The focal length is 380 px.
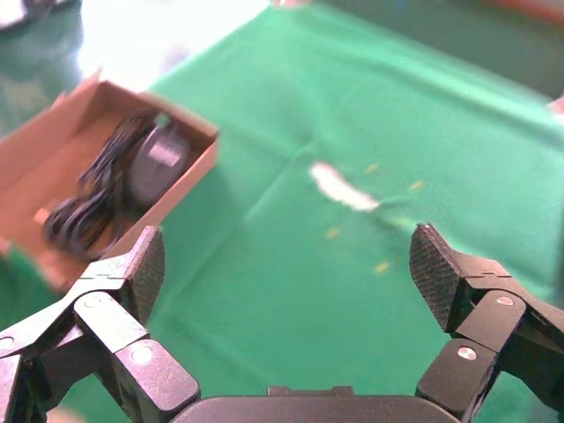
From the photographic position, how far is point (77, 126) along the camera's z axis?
1.591 feet

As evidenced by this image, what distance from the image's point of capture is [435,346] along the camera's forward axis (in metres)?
0.401

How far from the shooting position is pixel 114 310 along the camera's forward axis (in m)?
0.099

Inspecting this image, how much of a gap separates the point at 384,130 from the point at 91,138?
0.412 meters

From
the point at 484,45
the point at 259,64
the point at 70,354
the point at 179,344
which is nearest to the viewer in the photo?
the point at 70,354

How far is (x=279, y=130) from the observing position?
0.550 meters

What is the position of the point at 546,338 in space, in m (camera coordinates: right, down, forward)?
(0.068, 0.033, 0.100)

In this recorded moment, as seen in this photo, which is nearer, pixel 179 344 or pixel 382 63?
pixel 179 344

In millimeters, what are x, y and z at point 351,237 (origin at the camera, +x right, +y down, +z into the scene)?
(82, 31, 463)

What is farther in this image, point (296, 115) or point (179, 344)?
point (296, 115)

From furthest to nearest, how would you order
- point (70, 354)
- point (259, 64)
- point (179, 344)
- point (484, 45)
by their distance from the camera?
point (484, 45) > point (259, 64) > point (179, 344) > point (70, 354)

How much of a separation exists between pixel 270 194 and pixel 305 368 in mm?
211

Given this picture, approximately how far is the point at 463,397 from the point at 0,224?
1.572 feet

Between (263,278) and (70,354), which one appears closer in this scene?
(70,354)

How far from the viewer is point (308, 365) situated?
374mm

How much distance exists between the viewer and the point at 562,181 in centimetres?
55.9

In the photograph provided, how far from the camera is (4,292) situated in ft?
1.212

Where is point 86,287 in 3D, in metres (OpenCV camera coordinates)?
(-0.058, 0.022, 0.110)

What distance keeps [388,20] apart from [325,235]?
6.468ft

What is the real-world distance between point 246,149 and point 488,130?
37.9 cm

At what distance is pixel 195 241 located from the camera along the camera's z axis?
431 mm

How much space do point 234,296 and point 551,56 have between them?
237.7cm

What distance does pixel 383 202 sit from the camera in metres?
0.498
